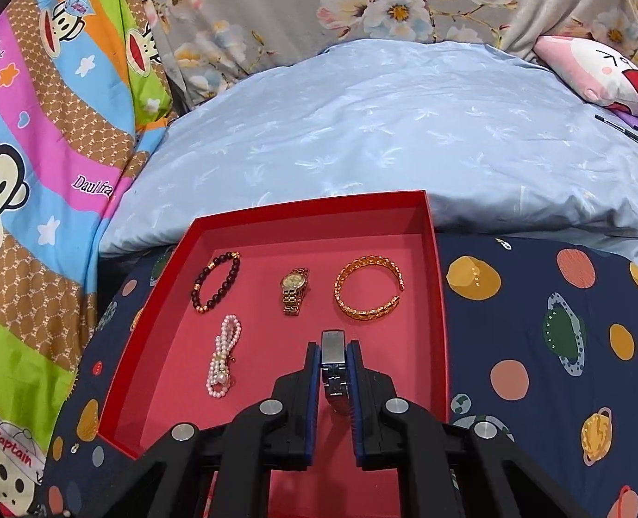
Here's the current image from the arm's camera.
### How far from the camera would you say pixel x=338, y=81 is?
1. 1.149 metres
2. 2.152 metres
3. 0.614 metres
3

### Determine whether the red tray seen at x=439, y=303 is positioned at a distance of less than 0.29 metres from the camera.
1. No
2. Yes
2

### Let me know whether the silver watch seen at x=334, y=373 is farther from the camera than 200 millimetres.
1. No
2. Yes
1

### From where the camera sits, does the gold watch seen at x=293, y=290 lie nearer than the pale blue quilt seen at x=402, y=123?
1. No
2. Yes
2

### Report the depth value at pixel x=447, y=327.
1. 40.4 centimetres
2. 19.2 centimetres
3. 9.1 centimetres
2

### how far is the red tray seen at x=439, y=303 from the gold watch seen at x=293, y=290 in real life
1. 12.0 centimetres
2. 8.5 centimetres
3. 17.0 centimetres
1

